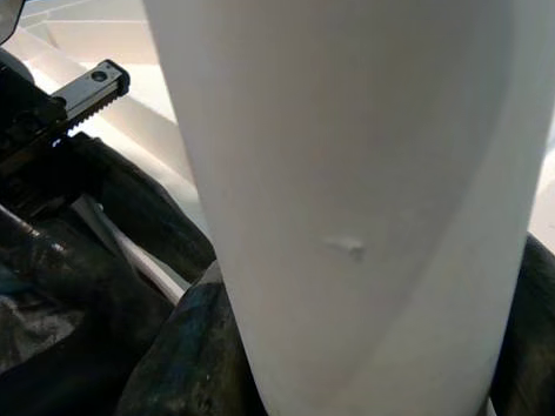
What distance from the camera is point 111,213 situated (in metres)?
0.162

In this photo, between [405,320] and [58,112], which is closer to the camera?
[405,320]

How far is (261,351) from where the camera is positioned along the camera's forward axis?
0.199ft

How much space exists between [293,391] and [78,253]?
0.287 feet

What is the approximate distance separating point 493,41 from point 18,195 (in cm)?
13.0

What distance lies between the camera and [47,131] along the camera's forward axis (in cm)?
13.7

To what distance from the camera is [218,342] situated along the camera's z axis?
0.200ft

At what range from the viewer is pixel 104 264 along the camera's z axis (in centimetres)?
13.0

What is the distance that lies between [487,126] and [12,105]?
126mm

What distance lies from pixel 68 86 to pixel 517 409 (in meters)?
0.150

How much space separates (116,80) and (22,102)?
0.035 meters

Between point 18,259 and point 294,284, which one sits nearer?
point 294,284

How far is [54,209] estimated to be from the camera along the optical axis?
14.7cm

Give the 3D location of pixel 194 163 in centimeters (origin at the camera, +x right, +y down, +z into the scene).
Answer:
(-1.0, -0.5, 5.7)

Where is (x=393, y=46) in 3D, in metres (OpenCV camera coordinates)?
(0.012, -0.017, 0.048)

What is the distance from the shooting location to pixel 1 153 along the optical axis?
127 mm

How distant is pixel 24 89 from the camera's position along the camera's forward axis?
137 mm

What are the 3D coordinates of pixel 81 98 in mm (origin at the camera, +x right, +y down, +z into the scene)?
(-61, -34, 153)

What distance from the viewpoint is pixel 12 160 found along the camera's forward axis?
0.130 m
